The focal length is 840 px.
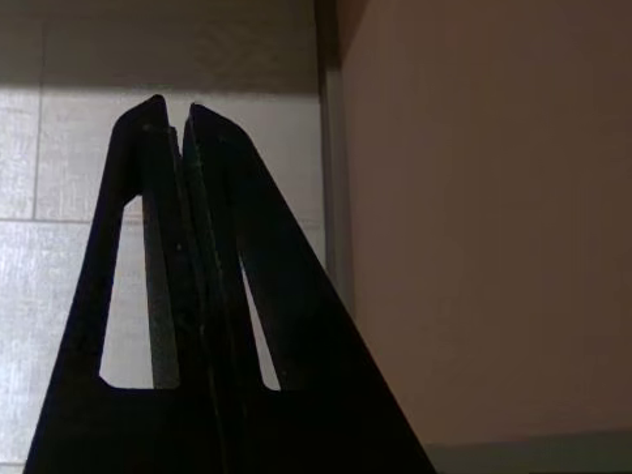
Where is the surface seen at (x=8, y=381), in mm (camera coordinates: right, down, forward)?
(-244, 118, 653)

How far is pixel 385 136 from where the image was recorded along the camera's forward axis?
630 mm

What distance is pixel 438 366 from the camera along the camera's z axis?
53.5cm

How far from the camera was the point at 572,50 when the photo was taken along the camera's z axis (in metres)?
0.401

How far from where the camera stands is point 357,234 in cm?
69.1

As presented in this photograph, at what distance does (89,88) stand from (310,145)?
0.666ft

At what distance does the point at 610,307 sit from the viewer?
1.232ft

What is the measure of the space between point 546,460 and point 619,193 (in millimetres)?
115

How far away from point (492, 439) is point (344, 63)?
368 mm

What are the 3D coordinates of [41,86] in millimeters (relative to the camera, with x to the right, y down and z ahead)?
(-242, -133, 716)

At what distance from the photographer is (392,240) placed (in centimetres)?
61.5

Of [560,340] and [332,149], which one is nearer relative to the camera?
[560,340]

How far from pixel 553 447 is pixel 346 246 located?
1.073ft

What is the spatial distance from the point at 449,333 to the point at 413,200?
9.9cm

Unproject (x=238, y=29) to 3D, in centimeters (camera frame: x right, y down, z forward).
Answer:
(-7.1, -19.2, 77.5)

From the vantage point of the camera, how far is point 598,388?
14.85 inches

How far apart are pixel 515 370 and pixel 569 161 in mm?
106

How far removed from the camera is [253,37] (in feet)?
2.548

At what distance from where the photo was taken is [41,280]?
67.8cm
